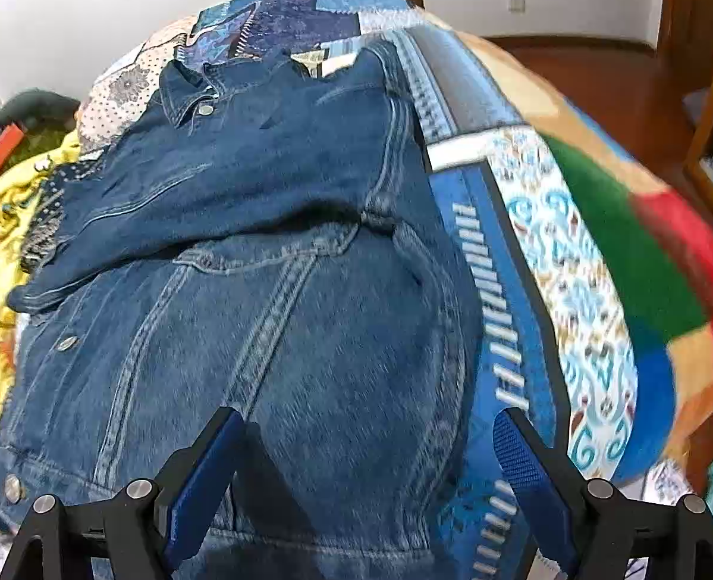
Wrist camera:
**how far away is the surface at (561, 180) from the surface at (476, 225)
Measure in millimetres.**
66 millimetres or so.

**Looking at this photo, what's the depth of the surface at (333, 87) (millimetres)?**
The surface at (333, 87) sits about 267 millimetres away.

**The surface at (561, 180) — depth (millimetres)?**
Around 196 millimetres.

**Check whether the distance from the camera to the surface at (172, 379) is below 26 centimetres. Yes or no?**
Yes

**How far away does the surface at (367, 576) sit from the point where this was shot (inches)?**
Estimated at 3.7 inches.

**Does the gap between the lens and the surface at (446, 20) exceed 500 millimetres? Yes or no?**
Yes

